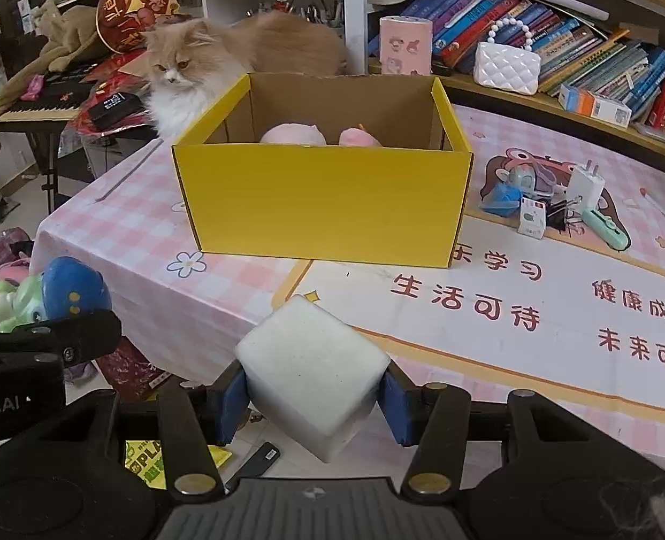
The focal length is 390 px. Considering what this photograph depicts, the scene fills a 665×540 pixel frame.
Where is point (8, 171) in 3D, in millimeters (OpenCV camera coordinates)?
(-2125, -663, 1931)

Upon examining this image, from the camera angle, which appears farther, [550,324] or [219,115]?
[219,115]

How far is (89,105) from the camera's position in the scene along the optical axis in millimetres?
701

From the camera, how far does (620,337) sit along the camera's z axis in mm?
294

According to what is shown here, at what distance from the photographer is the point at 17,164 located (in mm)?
1996

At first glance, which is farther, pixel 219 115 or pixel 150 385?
pixel 150 385

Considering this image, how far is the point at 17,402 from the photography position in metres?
0.071

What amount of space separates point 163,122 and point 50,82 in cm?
75.5

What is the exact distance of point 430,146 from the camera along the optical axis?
473 mm

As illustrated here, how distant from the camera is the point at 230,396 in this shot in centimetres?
10.5

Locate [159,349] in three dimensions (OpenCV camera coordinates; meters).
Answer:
(-0.203, 0.094, 0.432)

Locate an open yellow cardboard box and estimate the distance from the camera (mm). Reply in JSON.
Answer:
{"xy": [327, 202], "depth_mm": 322}

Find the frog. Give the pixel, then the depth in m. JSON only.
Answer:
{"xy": [43, 298], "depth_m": 0.127}

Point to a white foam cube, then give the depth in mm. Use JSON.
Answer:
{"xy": [313, 378], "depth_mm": 125}

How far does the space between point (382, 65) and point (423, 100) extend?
211 mm

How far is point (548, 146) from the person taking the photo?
0.575m

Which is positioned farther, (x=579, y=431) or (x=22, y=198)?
(x=22, y=198)

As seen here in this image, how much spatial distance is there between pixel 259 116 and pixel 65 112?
2.098 ft

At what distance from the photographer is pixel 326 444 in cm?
11.5

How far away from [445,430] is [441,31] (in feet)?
2.672
